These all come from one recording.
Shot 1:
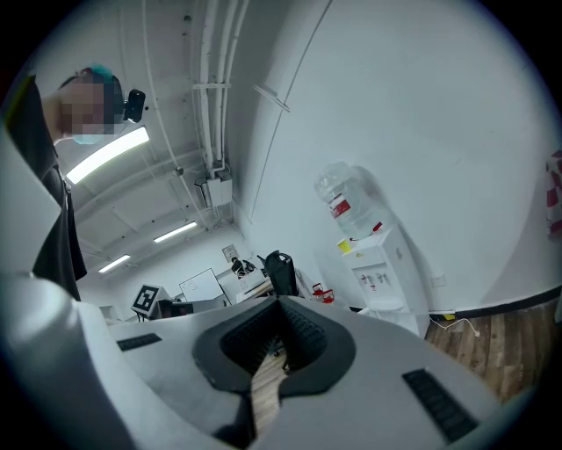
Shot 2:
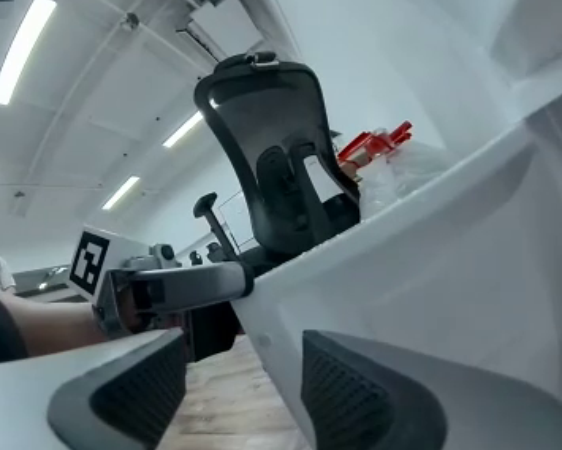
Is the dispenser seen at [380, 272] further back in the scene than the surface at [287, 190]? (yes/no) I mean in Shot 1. No
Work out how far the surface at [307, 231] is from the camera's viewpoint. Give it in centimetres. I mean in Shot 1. It's about 151.2 cm away.
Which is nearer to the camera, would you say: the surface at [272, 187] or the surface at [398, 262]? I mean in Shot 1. The surface at [398, 262], it seems.
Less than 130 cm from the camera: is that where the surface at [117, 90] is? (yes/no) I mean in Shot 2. No
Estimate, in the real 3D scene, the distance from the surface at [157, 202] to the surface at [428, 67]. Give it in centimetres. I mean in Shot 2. Estimated: 592.5 cm.
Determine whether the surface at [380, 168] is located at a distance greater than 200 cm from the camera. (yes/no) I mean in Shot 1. No
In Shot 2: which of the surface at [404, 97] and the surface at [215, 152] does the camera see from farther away The surface at [215, 152], it's more distant.
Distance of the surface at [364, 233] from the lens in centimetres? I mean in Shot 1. Roughly 70.0 cm from the viewpoint.
